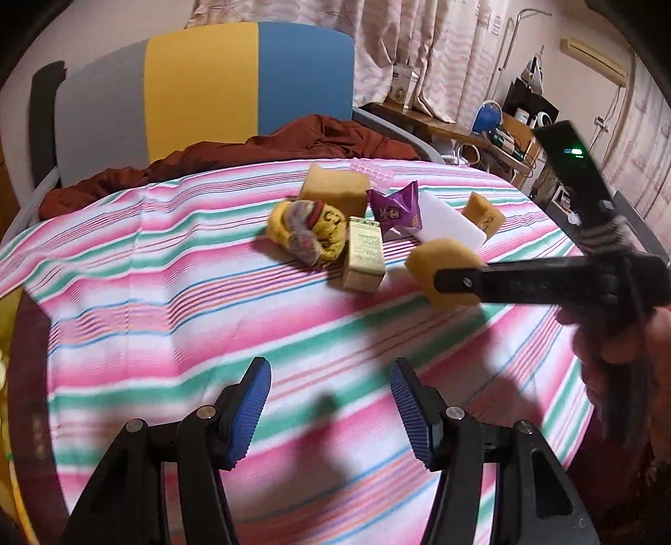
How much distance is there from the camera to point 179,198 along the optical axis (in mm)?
271

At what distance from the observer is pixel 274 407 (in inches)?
5.58

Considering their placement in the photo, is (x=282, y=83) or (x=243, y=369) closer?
(x=243, y=369)

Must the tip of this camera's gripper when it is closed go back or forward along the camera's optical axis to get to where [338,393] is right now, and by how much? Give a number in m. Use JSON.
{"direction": "forward", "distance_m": 0.023}

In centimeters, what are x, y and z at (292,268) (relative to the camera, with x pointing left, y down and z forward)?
(3.1, -2.0, 21.8)

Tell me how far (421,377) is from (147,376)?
0.193 m

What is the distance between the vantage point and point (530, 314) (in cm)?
23.3

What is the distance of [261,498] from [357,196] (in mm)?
259

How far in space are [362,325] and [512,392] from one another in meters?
0.146

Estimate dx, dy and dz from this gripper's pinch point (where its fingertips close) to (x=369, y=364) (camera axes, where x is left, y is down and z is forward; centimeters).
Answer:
(-2.7, 1.5, 4.1)

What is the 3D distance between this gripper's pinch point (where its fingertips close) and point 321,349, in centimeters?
4.4

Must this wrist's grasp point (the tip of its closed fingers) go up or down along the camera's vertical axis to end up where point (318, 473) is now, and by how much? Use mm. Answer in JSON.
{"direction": "down", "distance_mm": 67}

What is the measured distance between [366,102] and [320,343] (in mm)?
1154

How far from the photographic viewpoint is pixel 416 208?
24.5cm

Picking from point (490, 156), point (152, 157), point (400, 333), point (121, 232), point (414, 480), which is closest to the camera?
point (414, 480)

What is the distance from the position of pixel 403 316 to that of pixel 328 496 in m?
0.146

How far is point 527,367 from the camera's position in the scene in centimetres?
18.5

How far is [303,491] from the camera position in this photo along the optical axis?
11.1cm

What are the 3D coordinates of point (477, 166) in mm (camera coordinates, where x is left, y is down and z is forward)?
(-705, -605, 979)

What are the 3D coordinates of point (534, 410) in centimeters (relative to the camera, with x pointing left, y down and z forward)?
(-17.9, 10.3, 15.5)

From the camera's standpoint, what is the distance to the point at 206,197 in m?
0.269

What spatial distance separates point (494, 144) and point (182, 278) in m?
1.817

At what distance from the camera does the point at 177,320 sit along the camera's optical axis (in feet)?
0.565

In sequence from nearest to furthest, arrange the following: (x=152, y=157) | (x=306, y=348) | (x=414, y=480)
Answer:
(x=414, y=480) < (x=306, y=348) < (x=152, y=157)

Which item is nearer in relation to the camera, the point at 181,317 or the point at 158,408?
the point at 158,408

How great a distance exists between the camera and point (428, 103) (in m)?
0.906

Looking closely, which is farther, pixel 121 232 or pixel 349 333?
pixel 121 232
